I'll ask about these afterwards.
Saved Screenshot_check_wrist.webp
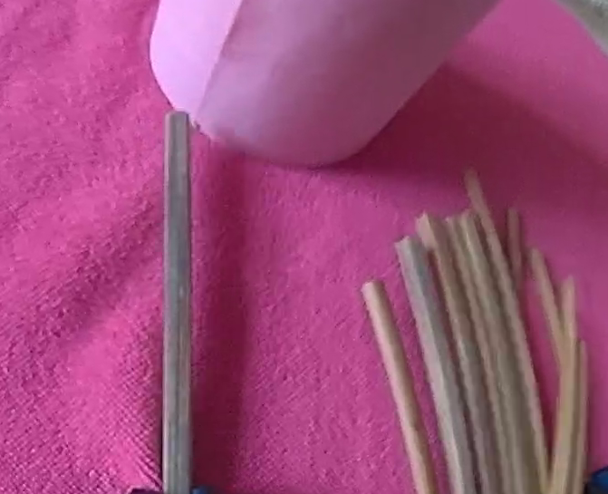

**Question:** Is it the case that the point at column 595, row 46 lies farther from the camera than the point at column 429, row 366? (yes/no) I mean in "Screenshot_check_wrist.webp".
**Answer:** Yes.

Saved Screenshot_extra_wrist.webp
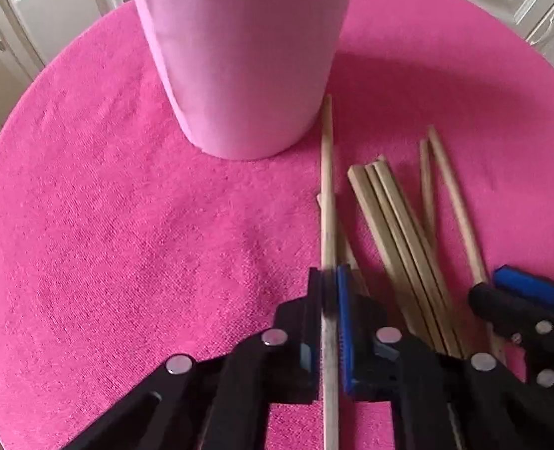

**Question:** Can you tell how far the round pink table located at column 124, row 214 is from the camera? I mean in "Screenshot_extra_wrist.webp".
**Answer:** 0.137 meters.

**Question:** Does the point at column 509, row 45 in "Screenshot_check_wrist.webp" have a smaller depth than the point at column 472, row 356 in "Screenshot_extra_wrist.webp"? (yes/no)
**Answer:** No.

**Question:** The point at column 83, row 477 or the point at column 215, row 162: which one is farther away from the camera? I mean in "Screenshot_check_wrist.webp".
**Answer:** The point at column 215, row 162.

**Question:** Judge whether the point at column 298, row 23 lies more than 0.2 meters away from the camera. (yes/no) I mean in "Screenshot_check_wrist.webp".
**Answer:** No.

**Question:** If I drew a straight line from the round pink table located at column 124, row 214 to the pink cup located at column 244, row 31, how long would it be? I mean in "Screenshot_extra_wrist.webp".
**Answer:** 0.104 meters.

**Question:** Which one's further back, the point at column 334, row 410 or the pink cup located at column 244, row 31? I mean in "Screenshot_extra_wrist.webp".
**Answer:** The point at column 334, row 410.

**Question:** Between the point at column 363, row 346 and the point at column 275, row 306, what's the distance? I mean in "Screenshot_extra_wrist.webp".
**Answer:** 0.055 meters.

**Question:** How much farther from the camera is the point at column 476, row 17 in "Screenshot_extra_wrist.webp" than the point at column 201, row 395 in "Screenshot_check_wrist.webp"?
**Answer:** 0.077 meters.

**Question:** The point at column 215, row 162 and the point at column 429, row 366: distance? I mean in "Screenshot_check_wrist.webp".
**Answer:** 0.076 meters.

